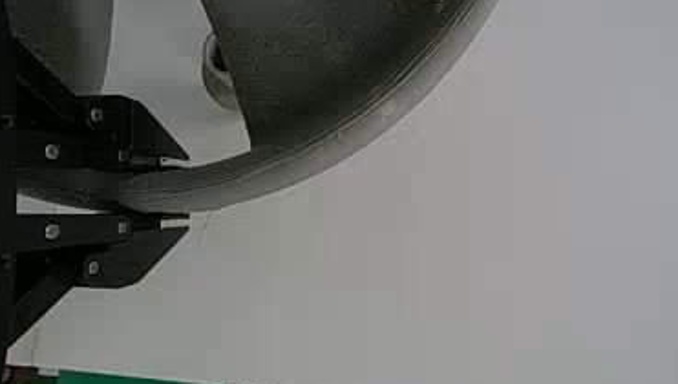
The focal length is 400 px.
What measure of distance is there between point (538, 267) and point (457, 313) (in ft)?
0.298

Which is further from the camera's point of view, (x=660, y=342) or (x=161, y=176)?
(x=660, y=342)

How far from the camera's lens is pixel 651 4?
386mm

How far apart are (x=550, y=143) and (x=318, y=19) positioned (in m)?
0.326

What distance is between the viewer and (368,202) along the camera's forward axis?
390mm

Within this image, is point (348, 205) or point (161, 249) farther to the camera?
point (348, 205)

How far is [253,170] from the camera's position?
123 mm

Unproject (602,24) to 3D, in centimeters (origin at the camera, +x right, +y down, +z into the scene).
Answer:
(26.5, -16.8, 38.7)

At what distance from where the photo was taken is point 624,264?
0.378m

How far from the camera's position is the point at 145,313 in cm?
39.3

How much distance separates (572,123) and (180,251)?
411 mm

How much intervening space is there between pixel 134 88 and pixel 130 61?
1.13 inches

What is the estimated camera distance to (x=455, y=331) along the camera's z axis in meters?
0.382

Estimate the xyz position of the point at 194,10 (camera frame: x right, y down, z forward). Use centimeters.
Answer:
(-14.7, -18.5, 40.3)

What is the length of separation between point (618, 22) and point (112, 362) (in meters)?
0.609

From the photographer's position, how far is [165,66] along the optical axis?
402mm

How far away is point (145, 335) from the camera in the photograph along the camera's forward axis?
39.2cm

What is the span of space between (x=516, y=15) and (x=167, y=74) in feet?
1.172

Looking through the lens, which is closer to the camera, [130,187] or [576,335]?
[130,187]

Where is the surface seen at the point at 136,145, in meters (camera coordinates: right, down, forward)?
(-0.062, -0.014, 0.122)

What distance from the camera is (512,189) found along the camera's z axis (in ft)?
1.262
